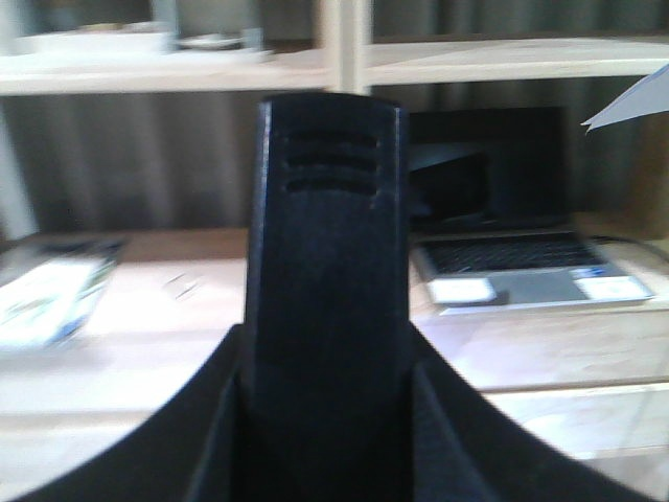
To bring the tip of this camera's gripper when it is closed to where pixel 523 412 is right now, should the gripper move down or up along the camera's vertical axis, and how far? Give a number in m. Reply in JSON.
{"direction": "down", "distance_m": 0.200}

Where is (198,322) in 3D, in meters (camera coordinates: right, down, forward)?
(-0.172, 0.133, 0.713)

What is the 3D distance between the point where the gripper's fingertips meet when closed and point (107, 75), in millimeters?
534

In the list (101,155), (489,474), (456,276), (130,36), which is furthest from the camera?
(101,155)

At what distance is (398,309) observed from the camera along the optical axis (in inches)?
3.97

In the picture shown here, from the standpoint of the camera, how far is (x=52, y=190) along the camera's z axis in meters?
0.905

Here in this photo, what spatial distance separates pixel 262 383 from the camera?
0.096 metres

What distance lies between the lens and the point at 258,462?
94mm

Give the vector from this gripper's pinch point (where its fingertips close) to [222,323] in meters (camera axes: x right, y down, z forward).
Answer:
(-0.139, 0.104, 0.587)

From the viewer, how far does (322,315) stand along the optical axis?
99mm

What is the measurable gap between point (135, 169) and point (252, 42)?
0.378 metres

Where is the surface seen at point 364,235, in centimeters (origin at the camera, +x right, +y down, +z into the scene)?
(0.8, 0.2, 10.2)

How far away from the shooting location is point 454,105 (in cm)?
89.4

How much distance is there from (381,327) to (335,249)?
18 millimetres

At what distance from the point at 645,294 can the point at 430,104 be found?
43.5cm

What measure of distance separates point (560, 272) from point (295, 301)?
754 millimetres

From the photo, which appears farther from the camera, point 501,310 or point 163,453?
point 501,310

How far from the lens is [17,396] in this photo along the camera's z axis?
0.629 metres

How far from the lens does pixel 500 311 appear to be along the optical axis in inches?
27.61

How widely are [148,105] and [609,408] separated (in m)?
0.798

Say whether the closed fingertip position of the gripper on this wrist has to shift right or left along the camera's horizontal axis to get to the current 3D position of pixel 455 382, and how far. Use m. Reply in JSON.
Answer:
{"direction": "right", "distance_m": 0.024}

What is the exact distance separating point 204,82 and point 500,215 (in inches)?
22.46

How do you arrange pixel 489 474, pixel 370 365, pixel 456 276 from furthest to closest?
pixel 456 276 → pixel 370 365 → pixel 489 474

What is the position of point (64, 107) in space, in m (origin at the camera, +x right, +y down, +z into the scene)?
(-0.422, -0.194, 0.848)

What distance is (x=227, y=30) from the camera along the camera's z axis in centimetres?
66.7

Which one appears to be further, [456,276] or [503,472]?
[456,276]

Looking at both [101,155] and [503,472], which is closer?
[503,472]
